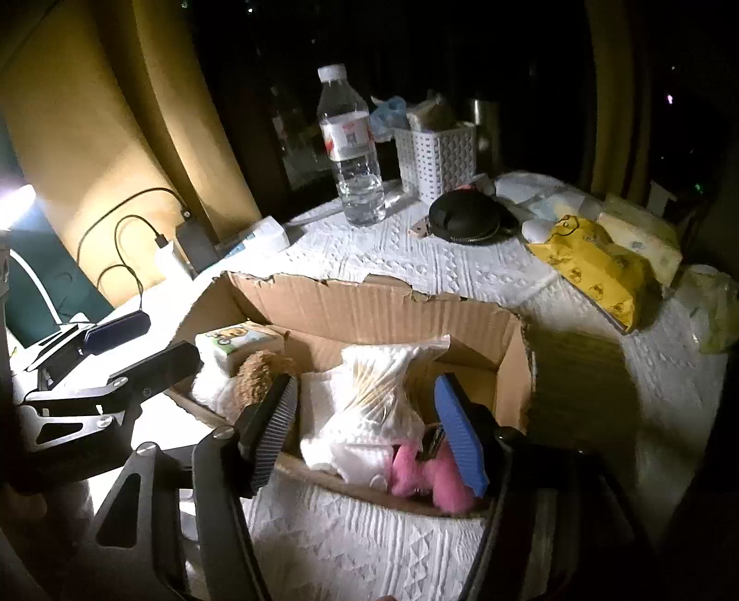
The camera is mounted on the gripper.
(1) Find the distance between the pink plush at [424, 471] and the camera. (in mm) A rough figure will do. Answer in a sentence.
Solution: In camera coordinates, the pink plush at [424, 471] has a depth of 132 millimeters.
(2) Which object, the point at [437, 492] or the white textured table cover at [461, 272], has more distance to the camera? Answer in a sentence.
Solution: Between the white textured table cover at [461, 272] and the point at [437, 492], the one that lies farther from the camera is the white textured table cover at [461, 272].
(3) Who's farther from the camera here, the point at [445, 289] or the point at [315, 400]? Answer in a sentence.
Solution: Comparing the point at [315, 400] and the point at [445, 289], the more distant object is the point at [445, 289].
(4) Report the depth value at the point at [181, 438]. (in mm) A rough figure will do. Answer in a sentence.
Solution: The point at [181, 438] lies at roughly 205 millimeters from the camera.
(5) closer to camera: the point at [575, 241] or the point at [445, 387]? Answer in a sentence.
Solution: Measured from the camera, the closer of the point at [575, 241] and the point at [445, 387] is the point at [445, 387].
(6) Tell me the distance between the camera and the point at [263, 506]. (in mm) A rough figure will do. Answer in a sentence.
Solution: The point at [263, 506] has a depth from the camera of 162 millimeters.
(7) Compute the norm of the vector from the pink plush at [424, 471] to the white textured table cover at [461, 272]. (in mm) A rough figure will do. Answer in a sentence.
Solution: A string stretched from the pink plush at [424, 471] to the white textured table cover at [461, 272] would measure 215 millimeters.
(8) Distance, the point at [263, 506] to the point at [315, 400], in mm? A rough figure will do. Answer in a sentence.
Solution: The distance of the point at [263, 506] from the point at [315, 400] is about 96 millimeters.
